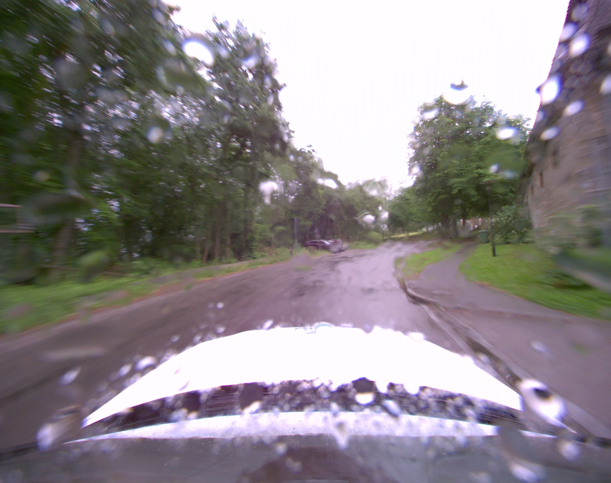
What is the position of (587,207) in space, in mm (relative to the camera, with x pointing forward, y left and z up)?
(4496, -5451, 638)

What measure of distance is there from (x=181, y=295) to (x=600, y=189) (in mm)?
9678

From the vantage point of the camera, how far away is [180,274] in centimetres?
898

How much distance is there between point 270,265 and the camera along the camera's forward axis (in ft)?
46.3

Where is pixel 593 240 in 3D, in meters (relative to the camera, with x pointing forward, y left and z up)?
(4.95, -6.15, -0.02)

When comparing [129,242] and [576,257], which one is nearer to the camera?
[576,257]

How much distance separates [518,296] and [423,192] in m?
25.2

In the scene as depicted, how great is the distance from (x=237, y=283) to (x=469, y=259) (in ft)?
33.0

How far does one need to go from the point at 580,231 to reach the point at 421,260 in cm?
766

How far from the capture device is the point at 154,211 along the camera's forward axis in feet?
73.9

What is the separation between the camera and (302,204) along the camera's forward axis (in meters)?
43.1

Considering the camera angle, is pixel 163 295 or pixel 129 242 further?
pixel 129 242

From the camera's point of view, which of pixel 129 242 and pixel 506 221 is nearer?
pixel 506 221

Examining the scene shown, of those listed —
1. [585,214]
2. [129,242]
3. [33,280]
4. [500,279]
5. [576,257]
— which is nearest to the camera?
[585,214]

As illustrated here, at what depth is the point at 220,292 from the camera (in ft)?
22.5

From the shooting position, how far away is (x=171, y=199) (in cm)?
2099

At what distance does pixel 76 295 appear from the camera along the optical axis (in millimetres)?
5341

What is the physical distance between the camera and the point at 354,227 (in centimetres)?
5526

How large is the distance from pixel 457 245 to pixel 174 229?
93.2 ft

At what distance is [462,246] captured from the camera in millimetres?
17859

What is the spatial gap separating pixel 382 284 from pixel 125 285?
25.7ft

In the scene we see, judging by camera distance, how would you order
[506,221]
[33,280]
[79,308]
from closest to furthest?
[79,308]
[33,280]
[506,221]

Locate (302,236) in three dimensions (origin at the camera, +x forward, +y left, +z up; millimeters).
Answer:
(45329, 1408, 794)
